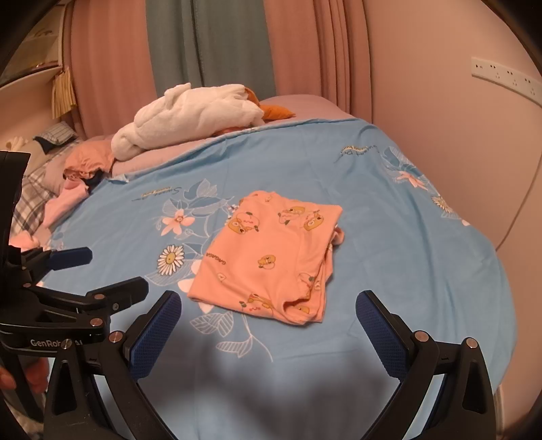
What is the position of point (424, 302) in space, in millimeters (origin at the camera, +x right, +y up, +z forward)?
(201, -97, 201)

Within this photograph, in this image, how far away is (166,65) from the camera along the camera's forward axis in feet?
2.97

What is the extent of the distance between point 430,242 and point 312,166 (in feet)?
1.13

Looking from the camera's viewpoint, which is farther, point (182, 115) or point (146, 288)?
point (182, 115)

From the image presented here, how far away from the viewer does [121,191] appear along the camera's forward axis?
21.64 inches

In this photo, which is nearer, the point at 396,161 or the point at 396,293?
the point at 396,293

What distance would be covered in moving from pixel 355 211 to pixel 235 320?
28.1 centimetres

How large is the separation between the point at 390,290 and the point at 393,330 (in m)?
0.20

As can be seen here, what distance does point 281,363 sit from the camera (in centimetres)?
18.1

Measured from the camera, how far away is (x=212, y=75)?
1010 millimetres

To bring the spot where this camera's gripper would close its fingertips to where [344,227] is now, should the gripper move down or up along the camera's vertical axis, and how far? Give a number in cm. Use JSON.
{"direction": "up", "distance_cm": 3.8}

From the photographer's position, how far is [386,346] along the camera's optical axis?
7.0 cm

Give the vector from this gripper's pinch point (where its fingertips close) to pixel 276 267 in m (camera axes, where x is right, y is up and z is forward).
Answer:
(0.007, -0.011, 0.122)

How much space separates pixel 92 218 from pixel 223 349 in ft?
1.96

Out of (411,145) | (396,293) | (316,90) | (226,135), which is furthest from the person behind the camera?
(316,90)

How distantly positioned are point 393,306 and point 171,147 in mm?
741

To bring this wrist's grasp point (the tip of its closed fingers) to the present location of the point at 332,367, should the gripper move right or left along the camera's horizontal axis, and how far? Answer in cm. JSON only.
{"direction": "right", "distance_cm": 6.3}

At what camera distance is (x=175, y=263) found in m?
0.31

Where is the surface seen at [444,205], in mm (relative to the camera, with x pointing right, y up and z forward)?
(389, 51, 339)

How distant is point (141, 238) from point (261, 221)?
0.26 m

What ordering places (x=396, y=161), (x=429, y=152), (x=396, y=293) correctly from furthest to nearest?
1. (x=429, y=152)
2. (x=396, y=161)
3. (x=396, y=293)

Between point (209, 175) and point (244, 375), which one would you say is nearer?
point (244, 375)

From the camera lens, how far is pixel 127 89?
3.009 ft

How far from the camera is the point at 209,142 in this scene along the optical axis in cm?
57.7

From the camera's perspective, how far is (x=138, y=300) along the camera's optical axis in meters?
0.11

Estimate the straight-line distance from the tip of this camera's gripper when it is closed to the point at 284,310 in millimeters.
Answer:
99

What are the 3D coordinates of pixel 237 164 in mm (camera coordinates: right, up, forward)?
(-92, 181, 561)
